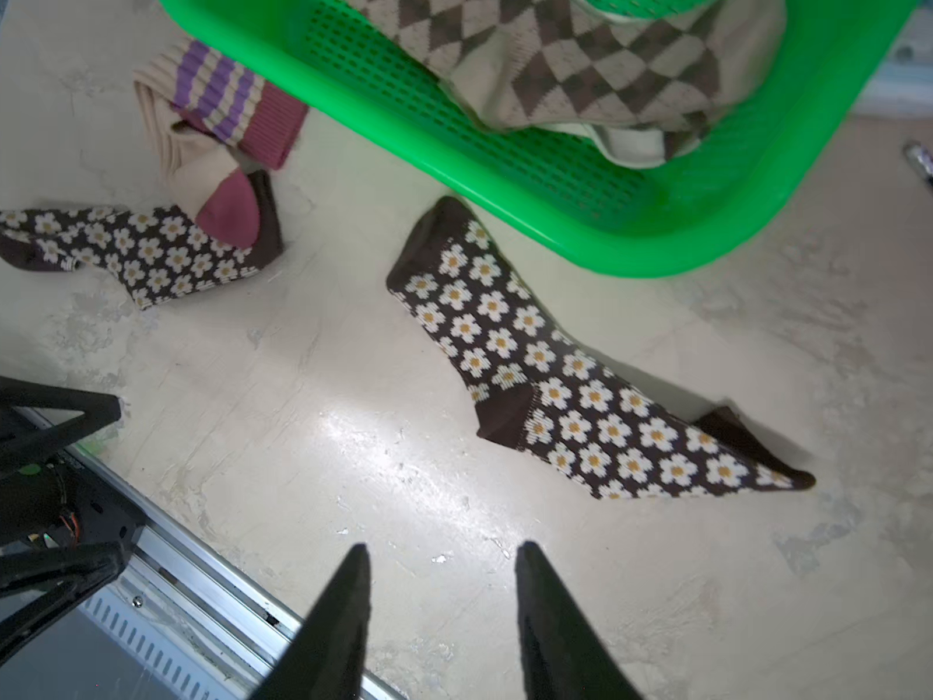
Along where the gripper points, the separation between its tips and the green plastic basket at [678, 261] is 118 millimetres.
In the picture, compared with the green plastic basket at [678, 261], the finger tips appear lower.
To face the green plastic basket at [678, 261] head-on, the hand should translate 108 millimetres right and 40 millimetres up.
